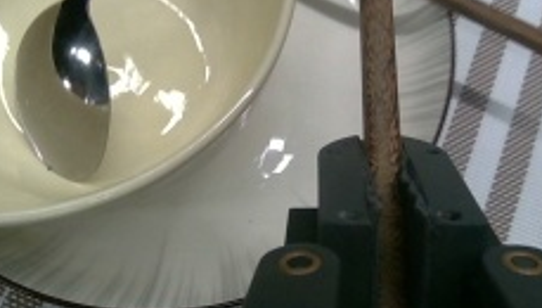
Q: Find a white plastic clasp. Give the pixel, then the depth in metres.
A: Not visible.
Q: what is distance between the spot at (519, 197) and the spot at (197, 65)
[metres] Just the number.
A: 0.128
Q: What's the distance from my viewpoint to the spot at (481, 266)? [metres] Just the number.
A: 0.069
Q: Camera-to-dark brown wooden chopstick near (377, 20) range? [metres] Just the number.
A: 0.112
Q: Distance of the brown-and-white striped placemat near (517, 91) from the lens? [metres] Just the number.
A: 0.196
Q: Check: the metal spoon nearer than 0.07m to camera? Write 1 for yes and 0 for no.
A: 0
